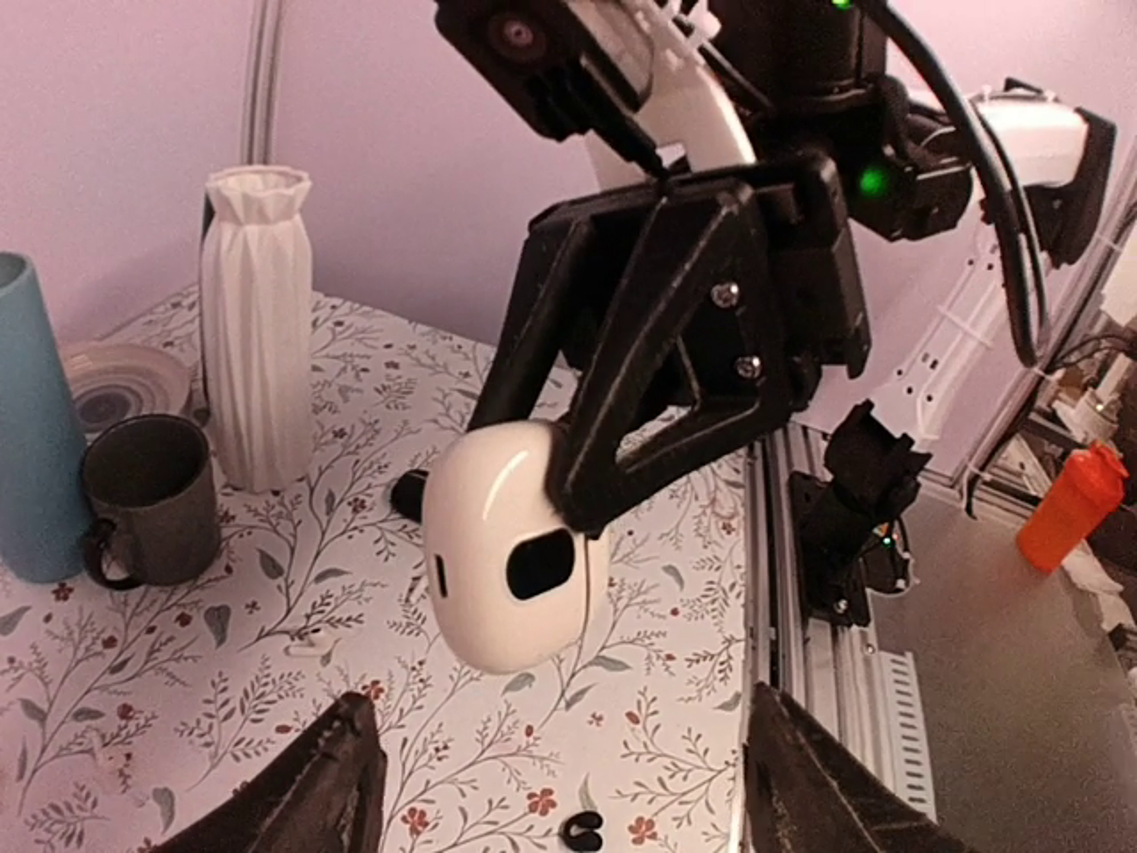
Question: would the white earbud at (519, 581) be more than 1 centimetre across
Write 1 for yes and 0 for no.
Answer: 1

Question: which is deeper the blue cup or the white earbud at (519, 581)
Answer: The blue cup.

